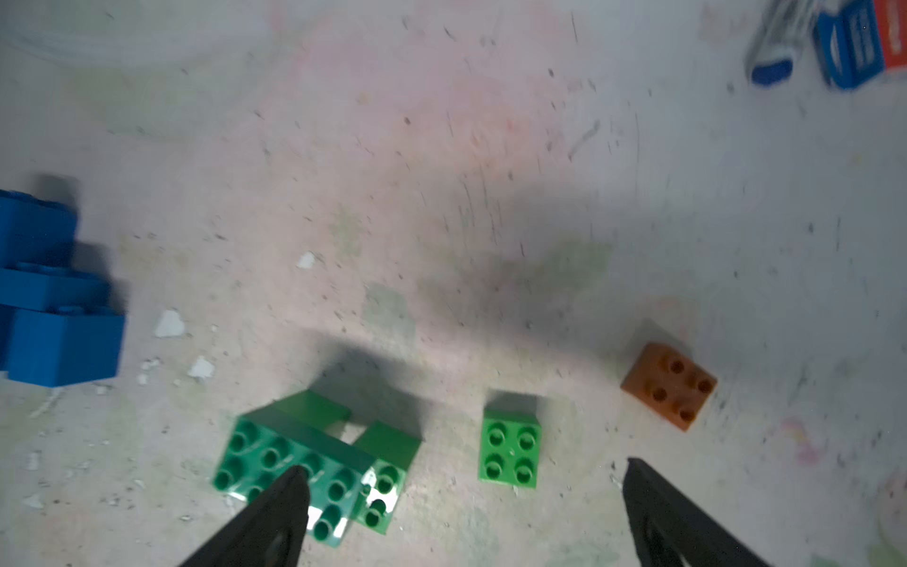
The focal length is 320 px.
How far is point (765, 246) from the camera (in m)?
0.186
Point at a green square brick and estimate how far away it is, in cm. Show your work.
Location: (272, 442)
Edges: (230, 439), (359, 505)
Size in the image = √((359 - 230)² + (505 - 439)²) = 145 px
Physical size ≈ 6.3 cm
Depth = focal length × physical size / size in the image = 320 × 6.3 / 145 = 13.9 cm
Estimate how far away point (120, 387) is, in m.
0.212
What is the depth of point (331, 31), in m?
0.216
